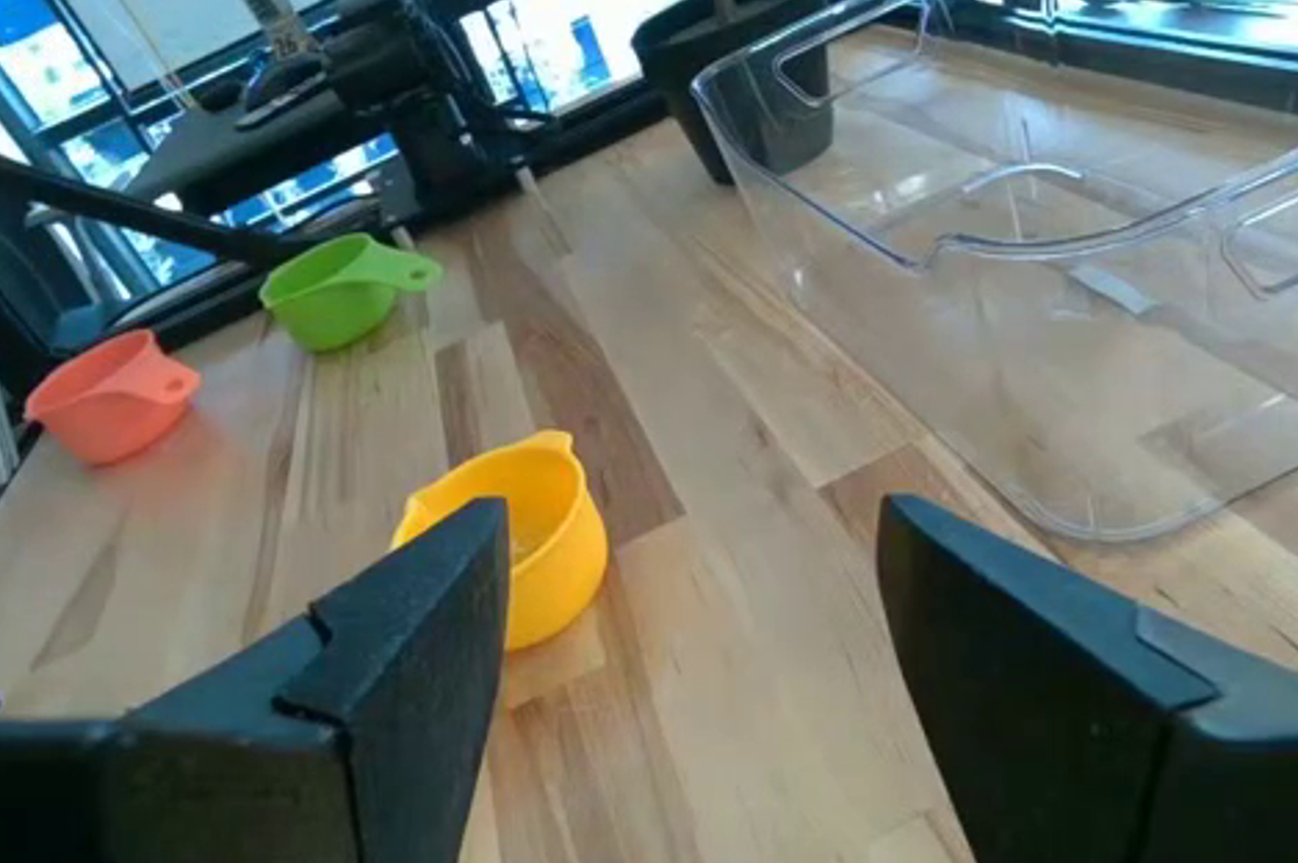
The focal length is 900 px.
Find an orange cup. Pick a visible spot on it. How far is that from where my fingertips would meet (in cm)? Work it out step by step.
Where the fingertips would meet: pixel (706, 533), depth ≈ 10.9 cm
Orange cup: pixel (114, 399), depth ≈ 55.1 cm
Ahead = object depth - fingertip depth = 55.1 - 10.9 = 44.2 cm
Right of the fingertips ≈ -32.3 cm
Down from the fingertips ≈ -0.7 cm
Distance = √(ahead² + right² + down²) = √(44.2² + (-32.3)² + (-0.7)²) = 54.7 cm
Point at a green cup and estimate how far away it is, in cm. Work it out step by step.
Location: (330, 291)
Edge pixels: (284, 325), (397, 250)
Apparent size = √((397 - 284)² + (325 - 250)²) = 136 px
Real size ≈ 8.7 cm
Depth = focal length · real size / apparent size = 900 · 8.7 / 136 = 57.6 cm
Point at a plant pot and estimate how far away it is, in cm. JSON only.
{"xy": [687, 42], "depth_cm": 49.8}
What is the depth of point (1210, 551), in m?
0.239
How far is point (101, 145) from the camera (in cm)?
319.5
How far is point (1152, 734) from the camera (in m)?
0.060
